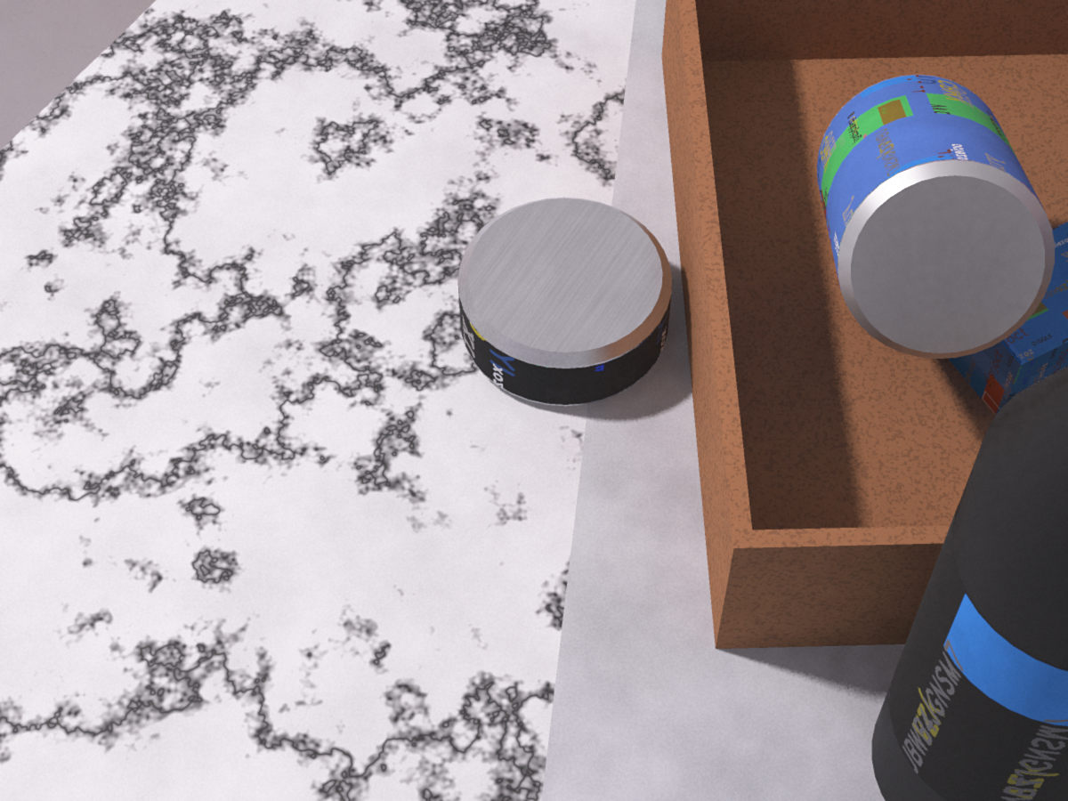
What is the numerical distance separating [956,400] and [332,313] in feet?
0.838

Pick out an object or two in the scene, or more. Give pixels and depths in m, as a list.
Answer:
- can [932, 219]: 0.610 m

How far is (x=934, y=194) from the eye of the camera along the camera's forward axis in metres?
0.606

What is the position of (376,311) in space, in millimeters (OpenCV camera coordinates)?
(-65, -37, 742)

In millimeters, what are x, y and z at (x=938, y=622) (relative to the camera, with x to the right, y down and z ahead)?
(119, 65, 528)

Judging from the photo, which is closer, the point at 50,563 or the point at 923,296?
the point at 923,296

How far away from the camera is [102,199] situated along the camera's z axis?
0.776 m

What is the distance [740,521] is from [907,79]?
202 millimetres

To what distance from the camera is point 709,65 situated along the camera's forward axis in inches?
32.12

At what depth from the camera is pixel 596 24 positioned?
2.740 ft

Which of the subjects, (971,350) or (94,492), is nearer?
(971,350)

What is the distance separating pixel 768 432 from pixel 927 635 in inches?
6.91

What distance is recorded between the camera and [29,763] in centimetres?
63.2

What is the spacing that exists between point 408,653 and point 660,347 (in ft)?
0.534

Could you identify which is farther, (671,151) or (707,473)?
(671,151)

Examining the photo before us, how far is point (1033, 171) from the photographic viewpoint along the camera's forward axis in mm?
780

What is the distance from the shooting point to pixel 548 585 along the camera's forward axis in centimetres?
67.1

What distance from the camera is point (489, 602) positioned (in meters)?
0.667
